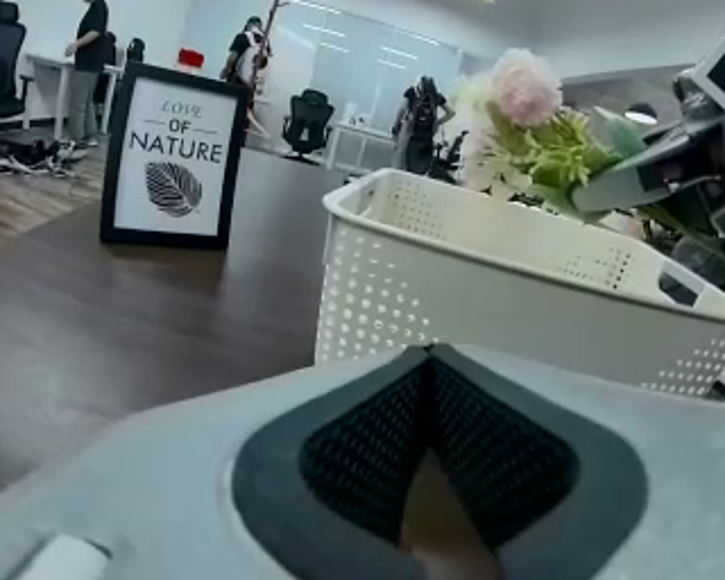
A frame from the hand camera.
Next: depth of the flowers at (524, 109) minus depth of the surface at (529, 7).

-3239 millimetres

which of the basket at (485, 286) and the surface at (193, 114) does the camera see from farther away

The surface at (193, 114)

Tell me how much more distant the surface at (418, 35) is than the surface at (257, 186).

3138 millimetres

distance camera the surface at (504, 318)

214 millimetres

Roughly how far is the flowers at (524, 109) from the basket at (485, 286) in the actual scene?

118 millimetres

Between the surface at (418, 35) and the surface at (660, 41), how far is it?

3195 millimetres

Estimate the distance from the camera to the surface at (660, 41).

1802 millimetres

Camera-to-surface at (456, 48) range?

3848 millimetres

